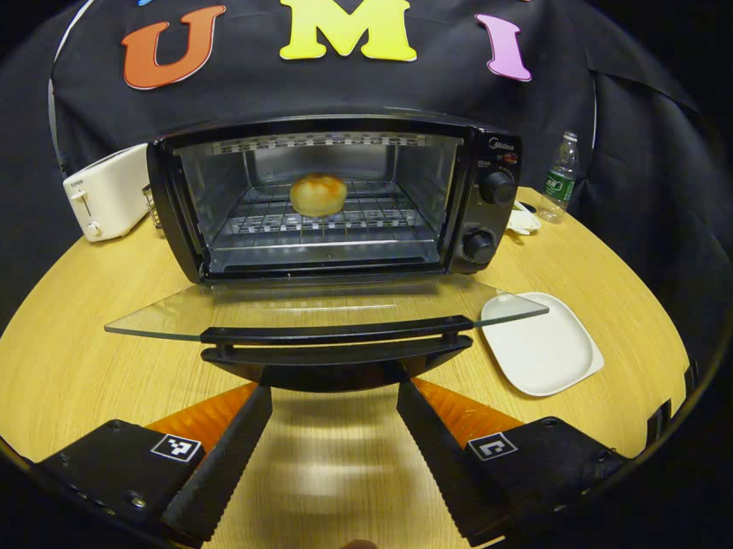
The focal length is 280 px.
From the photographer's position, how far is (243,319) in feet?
0.823

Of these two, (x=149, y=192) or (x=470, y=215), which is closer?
(x=470, y=215)

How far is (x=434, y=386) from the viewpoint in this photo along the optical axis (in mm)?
133

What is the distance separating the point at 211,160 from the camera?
0.777 feet

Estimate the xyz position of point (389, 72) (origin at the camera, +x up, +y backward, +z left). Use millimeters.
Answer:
(541, -487, -71)

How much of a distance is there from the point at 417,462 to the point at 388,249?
0.228 meters

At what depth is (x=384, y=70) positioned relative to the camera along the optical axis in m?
0.484

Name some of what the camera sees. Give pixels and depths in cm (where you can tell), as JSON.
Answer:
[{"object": "oven", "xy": [342, 195], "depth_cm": 31.2}, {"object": "toaster", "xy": [106, 193], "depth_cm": 28.0}, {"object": "small dish", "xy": [522, 220], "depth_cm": 41.5}, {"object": "bench", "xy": [73, 355]}, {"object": "white plate", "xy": [541, 347], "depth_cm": 23.2}, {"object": "bottle", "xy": [558, 175], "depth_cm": 39.0}]

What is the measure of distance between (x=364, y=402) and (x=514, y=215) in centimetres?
41.2

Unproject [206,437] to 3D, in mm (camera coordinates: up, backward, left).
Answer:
(-74, -76, 59)

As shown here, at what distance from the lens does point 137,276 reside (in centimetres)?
28.3

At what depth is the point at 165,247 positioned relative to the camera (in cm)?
33.7

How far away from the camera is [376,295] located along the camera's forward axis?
0.945ft

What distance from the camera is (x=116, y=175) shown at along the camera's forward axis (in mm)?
291

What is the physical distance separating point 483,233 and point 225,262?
26.4cm

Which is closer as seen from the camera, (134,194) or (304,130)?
(304,130)

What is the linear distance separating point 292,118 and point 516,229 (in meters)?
0.373

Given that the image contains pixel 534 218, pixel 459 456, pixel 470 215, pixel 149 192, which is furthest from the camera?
pixel 534 218
